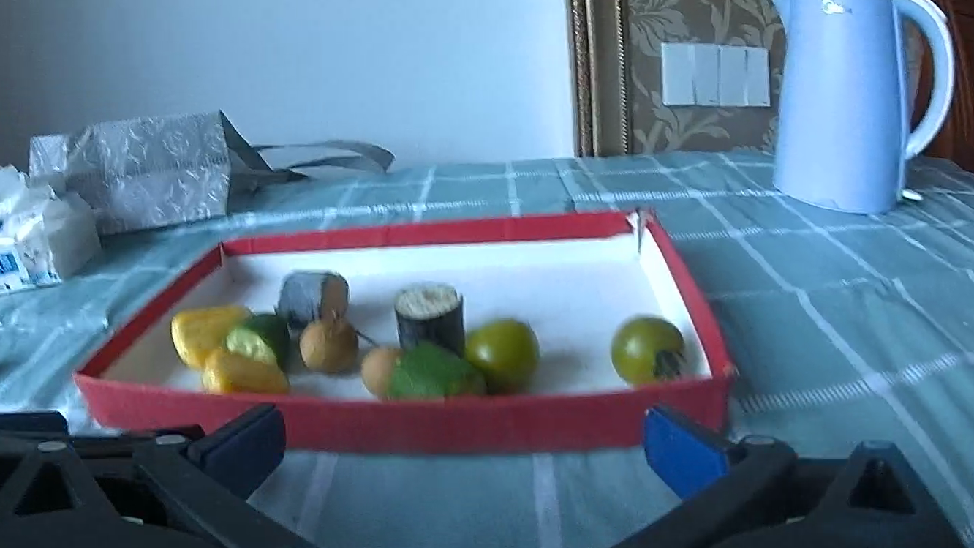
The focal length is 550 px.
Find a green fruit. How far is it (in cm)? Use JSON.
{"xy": [648, 345], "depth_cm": 22.9}
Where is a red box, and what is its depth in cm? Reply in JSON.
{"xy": [570, 418], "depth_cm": 20.0}
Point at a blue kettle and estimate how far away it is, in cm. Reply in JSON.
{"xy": [847, 144], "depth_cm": 42.4}
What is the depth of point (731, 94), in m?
0.696
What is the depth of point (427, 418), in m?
0.205
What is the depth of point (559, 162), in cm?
66.7
